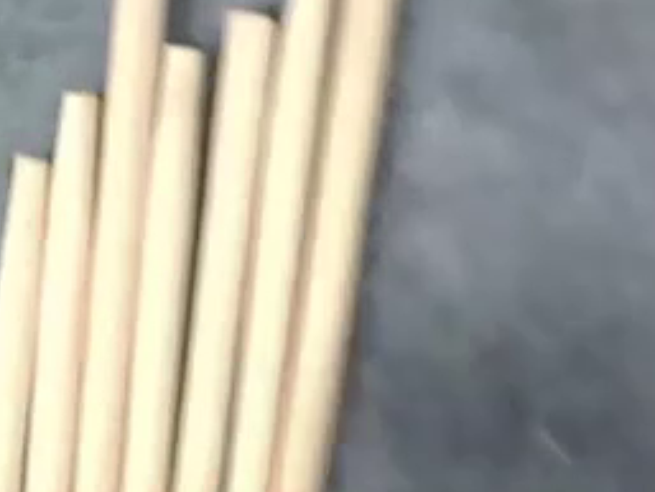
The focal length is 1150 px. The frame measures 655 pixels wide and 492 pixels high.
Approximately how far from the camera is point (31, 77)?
139 mm

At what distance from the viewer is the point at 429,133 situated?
0.14 meters

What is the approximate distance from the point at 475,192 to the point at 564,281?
1.6 centimetres

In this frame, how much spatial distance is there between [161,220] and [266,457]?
0.03 metres

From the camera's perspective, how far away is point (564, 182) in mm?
142

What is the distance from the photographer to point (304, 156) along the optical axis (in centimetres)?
14.0

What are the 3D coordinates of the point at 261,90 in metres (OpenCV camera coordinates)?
(-0.008, -0.018, 0.140)

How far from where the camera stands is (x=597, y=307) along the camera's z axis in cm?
14.4

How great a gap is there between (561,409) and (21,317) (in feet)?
0.23

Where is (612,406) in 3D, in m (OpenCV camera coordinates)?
(0.037, 0.021, 0.146)

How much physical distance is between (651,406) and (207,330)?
0.06 metres

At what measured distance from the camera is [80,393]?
14.5 centimetres

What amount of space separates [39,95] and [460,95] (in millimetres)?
50

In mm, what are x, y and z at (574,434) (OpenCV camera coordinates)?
(32, 24, 146)

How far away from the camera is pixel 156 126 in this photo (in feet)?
0.46

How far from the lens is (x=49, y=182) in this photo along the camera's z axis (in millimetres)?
141

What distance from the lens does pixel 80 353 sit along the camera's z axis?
14.4 cm
